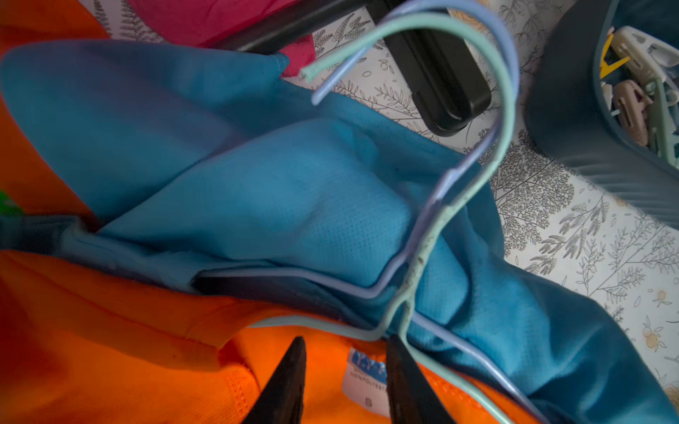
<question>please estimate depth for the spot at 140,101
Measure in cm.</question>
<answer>9 cm</answer>
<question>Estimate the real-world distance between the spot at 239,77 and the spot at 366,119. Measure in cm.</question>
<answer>9 cm</answer>
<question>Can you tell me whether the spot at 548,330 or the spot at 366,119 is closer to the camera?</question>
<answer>The spot at 548,330</answer>
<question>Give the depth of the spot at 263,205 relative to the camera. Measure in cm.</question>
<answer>9 cm</answer>
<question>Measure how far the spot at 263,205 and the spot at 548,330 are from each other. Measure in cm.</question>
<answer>12 cm</answer>
